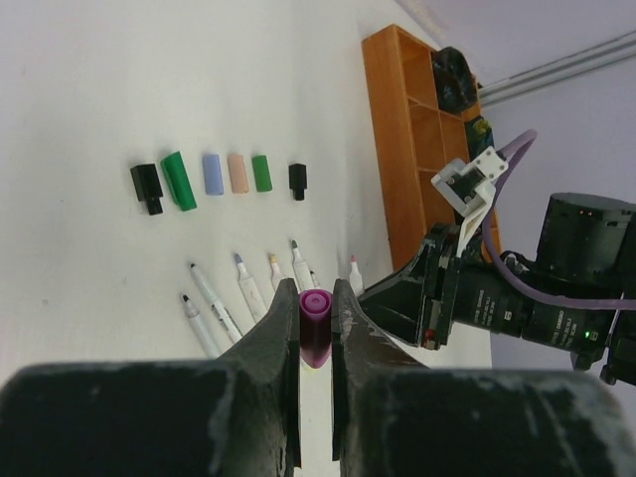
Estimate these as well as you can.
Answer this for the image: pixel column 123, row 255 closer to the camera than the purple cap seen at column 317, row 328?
nope

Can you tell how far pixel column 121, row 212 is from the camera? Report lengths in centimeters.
around 24.6 centimeters

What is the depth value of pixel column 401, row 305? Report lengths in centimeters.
around 34.4 centimeters

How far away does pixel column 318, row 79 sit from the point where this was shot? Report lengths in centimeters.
around 40.8 centimeters

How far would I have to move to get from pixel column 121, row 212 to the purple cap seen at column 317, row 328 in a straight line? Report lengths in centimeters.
around 18.2 centimeters

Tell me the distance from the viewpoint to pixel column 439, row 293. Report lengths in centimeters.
around 31.7 centimeters

